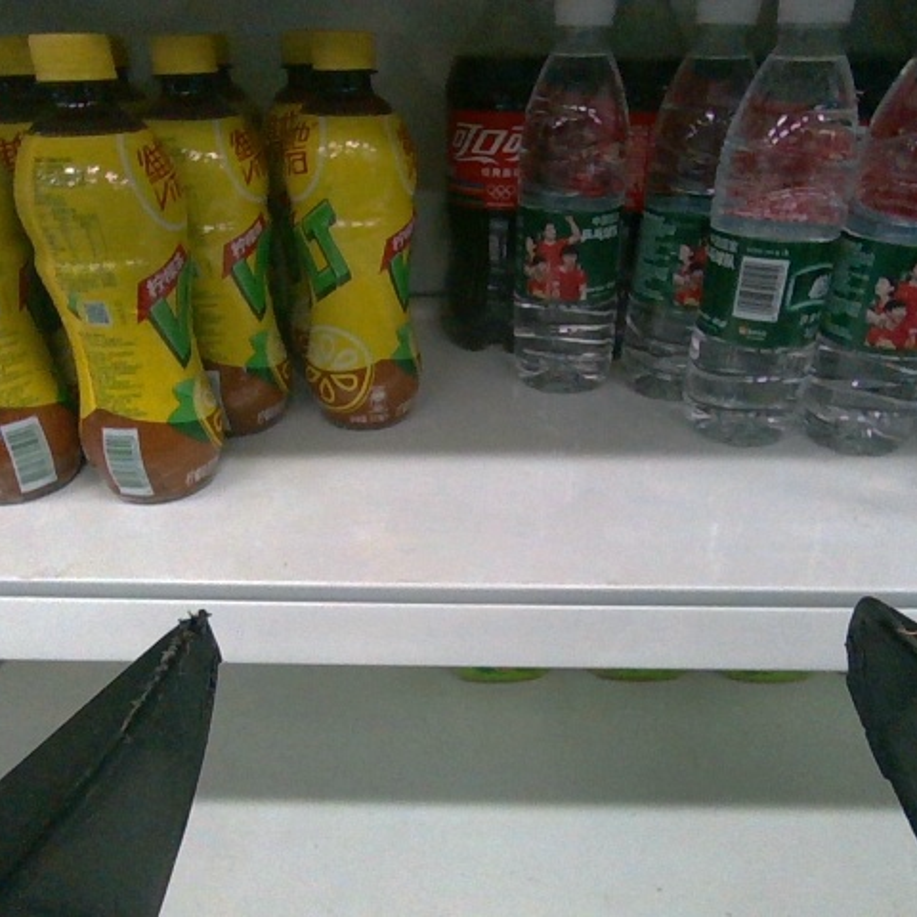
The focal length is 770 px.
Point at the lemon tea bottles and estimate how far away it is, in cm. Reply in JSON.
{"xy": [119, 289], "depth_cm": 32.5}
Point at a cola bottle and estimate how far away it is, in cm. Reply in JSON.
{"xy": [486, 190], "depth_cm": 49.0}
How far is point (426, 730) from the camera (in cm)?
57.9
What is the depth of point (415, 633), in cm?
33.1
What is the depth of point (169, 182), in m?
0.326
